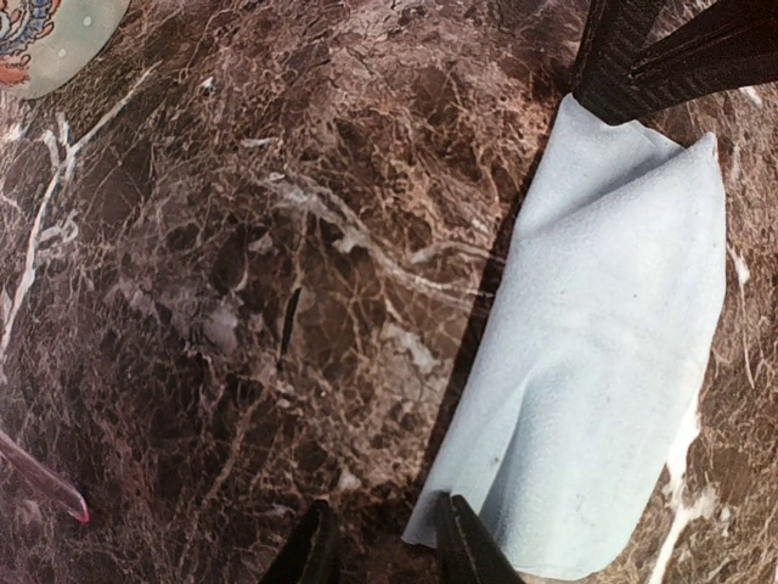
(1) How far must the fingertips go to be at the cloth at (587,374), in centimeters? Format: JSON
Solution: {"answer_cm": 6.1}
